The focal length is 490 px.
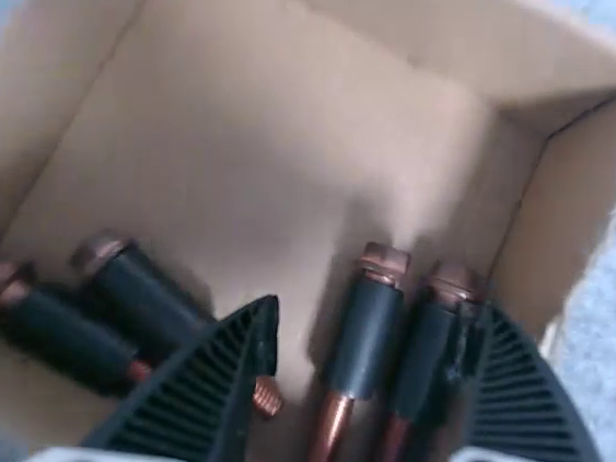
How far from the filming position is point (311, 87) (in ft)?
0.563

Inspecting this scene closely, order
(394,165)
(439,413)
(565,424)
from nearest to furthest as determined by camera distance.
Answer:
(565,424), (439,413), (394,165)

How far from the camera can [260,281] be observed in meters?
0.163

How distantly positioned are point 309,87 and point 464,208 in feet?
0.227

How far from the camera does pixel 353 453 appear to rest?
0.159 metres

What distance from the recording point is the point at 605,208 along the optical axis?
0.125 metres

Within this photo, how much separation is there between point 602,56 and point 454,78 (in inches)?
1.91

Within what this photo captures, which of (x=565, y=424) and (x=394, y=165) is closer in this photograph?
(x=565, y=424)

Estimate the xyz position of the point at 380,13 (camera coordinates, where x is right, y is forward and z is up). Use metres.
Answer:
(0.023, 0.156, 0.070)

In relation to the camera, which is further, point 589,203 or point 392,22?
point 392,22

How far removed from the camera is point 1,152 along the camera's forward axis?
13.4 cm

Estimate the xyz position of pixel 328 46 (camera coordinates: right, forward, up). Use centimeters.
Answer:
(0.7, 17.3, 6.5)

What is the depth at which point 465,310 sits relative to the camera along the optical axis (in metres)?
0.150

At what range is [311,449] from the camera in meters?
0.152

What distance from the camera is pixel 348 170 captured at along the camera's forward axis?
0.170 metres

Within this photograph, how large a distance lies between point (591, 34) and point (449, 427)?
0.383 ft

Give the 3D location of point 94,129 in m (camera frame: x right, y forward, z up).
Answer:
(-0.070, 0.164, 0.033)

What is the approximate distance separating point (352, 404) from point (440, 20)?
119mm

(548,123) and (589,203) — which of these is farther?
(548,123)

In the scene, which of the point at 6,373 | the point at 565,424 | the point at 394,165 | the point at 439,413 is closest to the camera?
the point at 565,424

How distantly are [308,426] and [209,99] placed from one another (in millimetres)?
113

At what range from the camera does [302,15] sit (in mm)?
173

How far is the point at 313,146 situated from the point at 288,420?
9.1 centimetres
